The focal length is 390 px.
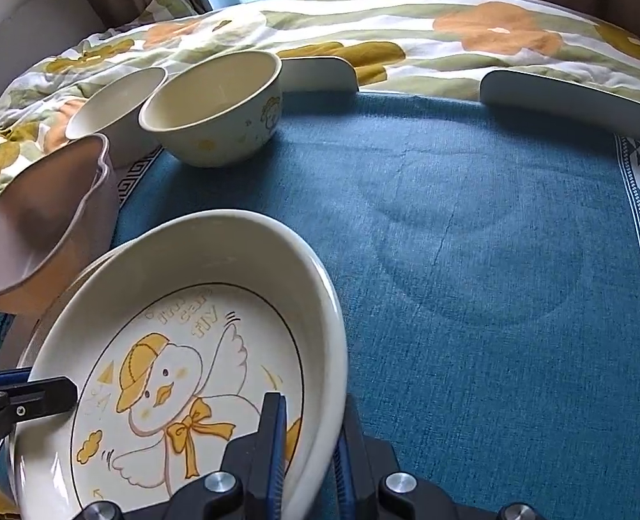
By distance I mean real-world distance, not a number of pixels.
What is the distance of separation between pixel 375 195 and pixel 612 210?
0.17m

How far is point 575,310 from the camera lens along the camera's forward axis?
0.18 metres

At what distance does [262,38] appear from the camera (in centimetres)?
87.2

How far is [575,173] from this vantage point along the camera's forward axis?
0.23m

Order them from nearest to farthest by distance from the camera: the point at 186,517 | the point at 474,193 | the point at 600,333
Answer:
the point at 186,517 → the point at 600,333 → the point at 474,193

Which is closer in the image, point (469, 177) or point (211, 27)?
point (469, 177)

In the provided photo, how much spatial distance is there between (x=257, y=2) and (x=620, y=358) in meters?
1.22

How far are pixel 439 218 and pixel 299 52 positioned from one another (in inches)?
27.04

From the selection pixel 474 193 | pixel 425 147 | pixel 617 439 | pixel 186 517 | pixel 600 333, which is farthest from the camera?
pixel 425 147

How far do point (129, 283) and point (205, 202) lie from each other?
0.360 feet

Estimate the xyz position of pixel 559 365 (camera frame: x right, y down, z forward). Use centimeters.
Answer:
(12.0, 4.8, 16.4)

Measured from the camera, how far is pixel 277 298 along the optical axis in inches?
6.00

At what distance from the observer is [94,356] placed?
173 mm

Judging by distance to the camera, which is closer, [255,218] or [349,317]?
[255,218]

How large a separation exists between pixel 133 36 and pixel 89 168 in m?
1.18

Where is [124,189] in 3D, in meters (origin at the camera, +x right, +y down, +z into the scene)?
(-0.171, -0.067, 0.315)

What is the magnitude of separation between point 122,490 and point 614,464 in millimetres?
225

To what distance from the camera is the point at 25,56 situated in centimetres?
99.2

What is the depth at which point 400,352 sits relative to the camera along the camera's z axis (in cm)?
18.6

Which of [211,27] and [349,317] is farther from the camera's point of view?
[211,27]

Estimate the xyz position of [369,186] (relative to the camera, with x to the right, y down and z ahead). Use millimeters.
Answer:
(32, -49, 254)

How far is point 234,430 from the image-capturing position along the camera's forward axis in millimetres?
130

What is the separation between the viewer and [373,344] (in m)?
0.19
